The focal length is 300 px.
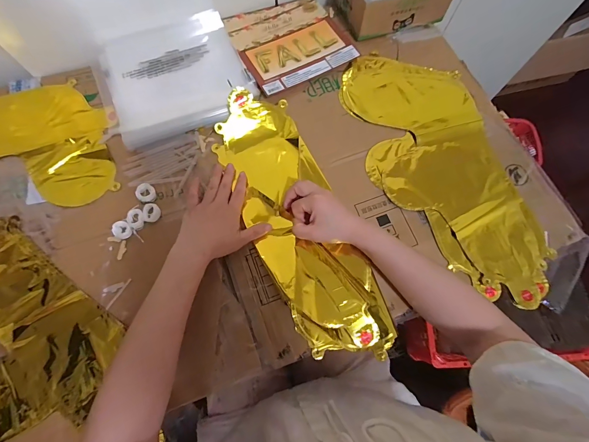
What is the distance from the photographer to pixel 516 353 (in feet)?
1.03

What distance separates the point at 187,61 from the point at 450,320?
0.56m

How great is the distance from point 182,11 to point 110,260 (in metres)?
0.44

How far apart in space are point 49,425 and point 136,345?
0.597 feet

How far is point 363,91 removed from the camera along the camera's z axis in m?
0.53

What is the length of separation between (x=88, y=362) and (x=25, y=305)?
0.12 metres

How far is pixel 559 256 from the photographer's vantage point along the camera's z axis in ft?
1.48

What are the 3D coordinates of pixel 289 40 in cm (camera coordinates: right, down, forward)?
(-0.9, -32.9, 54.5)

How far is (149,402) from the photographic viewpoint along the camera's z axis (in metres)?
0.29

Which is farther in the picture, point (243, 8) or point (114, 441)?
point (243, 8)

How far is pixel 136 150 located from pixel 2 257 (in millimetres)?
228

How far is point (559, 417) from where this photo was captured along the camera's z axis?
248 millimetres

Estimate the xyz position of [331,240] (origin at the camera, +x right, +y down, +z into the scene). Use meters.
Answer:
(0.050, 0.026, 0.401)

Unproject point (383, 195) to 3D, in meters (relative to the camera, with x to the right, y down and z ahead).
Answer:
(0.137, -0.040, 0.462)

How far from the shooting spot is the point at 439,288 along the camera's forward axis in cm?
37.6

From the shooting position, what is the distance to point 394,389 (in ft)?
1.74

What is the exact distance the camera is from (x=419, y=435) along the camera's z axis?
0.27 m

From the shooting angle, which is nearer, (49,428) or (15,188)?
(49,428)

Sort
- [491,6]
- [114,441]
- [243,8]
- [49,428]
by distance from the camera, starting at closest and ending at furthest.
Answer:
[114,441] < [49,428] < [243,8] < [491,6]

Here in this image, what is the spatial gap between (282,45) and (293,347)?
50.9 centimetres

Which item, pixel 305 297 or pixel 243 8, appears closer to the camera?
pixel 305 297

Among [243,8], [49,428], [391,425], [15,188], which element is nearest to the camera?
[391,425]

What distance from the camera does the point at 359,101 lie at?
519 mm
